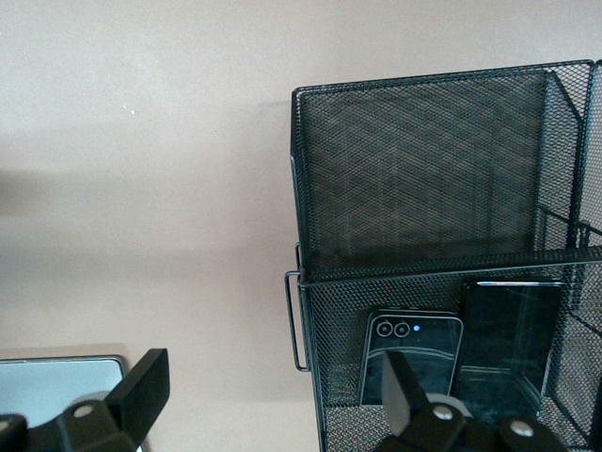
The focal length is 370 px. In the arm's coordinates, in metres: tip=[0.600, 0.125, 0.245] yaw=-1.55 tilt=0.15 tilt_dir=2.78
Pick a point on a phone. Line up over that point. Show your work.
Phone: at (509, 314)
Going straight down, the gripper lands at: (294, 275)
Offset right in the picture: about 0.161 m
Offset up in the picture: about -0.034 m
Picture right, in the arm's axes = (cos(yaw), sin(yaw)) = (cos(-1.55), sin(-1.55)) = (0.021, -1.000)
Picture up, in the arm's axes = (-sin(yaw), cos(yaw)) = (1.000, 0.021)
Move = offset right * picture right + offset up * picture up = 0.161 * (0.021, -1.000) + (-0.034) * (1.000, 0.021) = (-0.031, -0.162) m
Target = tip + move = (0.600, 0.125) + (-0.031, -0.162) = (0.569, -0.037) m
Length of the move = sqrt((-0.031)^2 + (-0.162)^2) = 0.165 m
Lined up already (within 0.02 m)? 0.165 >= 0.02, so no
